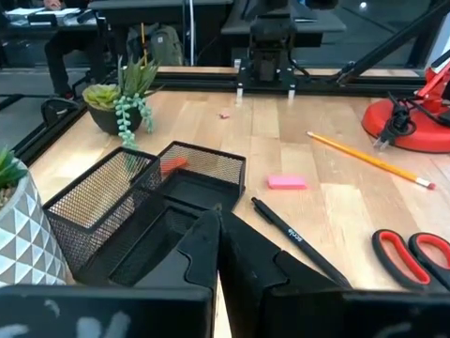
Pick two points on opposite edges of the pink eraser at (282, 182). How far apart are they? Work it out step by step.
Physical size ~ 4.8 cm
Edge pixels: (267, 182), (305, 182)
Size in pixels = 305 - 267 = 38 px
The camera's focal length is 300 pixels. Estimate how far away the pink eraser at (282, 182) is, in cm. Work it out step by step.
Distance = focal length * physical size / size in pixels = 300 * 4.8 / 38 = 37.9 cm
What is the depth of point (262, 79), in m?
0.643
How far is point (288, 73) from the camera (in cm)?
65.4
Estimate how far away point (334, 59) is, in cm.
303.3
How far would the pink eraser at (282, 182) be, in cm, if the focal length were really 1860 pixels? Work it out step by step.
Distance = focal length * physical size / size in pixels = 1860 * 4.8 / 38 = 234.9 cm
